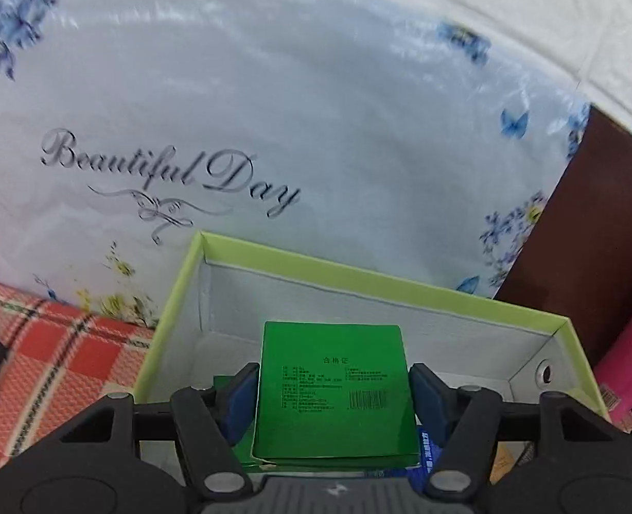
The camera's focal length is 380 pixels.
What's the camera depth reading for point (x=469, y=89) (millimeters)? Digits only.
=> 177
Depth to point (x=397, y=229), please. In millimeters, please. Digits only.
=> 228
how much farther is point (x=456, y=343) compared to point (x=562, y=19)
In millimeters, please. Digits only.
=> 101
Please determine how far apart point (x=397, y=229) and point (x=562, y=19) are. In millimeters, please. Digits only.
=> 177
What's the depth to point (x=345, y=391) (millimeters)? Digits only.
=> 135
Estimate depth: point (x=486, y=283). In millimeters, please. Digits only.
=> 251
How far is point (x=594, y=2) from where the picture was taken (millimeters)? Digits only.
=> 151
